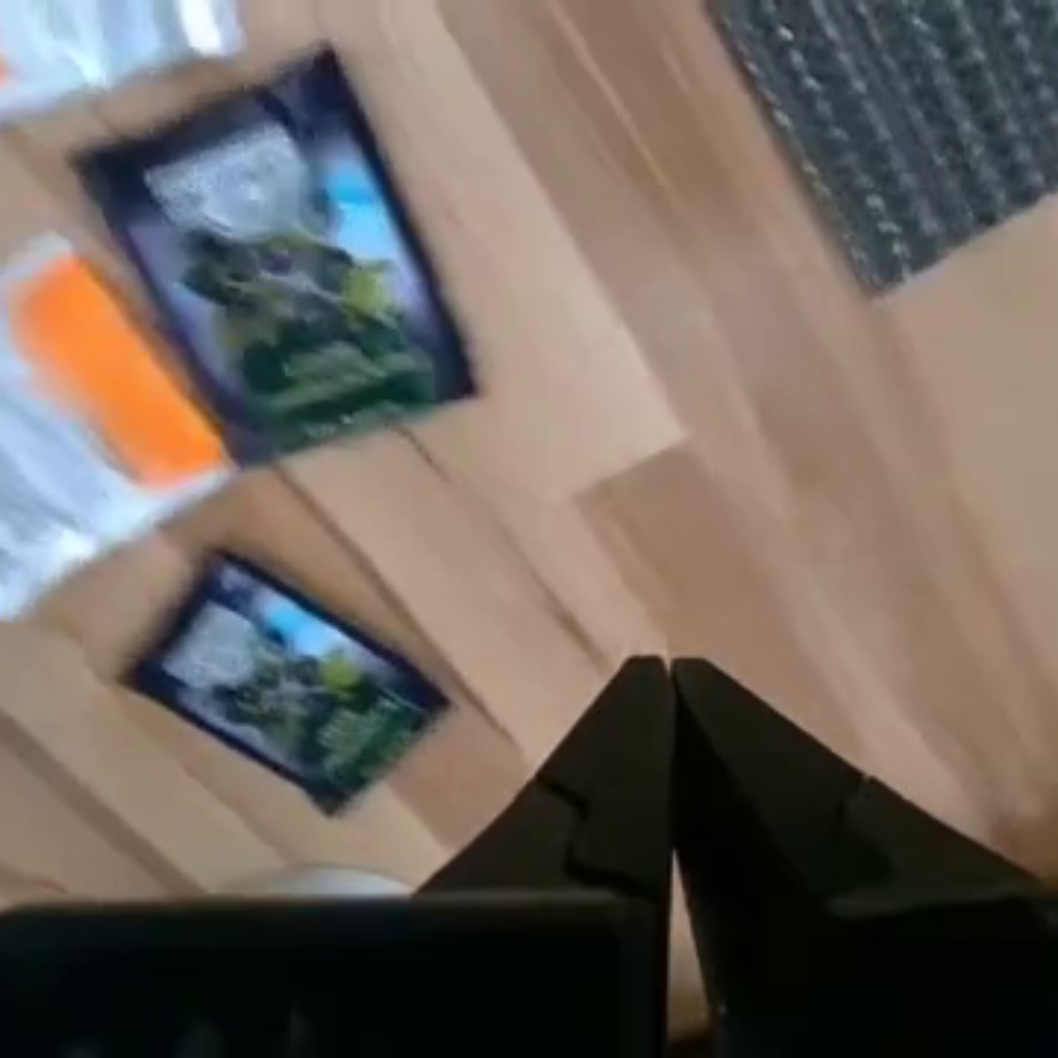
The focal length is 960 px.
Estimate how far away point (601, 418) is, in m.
0.219
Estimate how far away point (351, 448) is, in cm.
22.7
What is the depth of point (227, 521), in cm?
24.0
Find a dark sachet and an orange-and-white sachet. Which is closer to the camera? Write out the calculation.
Dark sachet: pixel (292, 263), depth ≈ 20.2 cm
Orange-and-white sachet: pixel (30, 412), depth ≈ 22.3 cm
Depths: 20.2 < 22.3
Closer: dark sachet
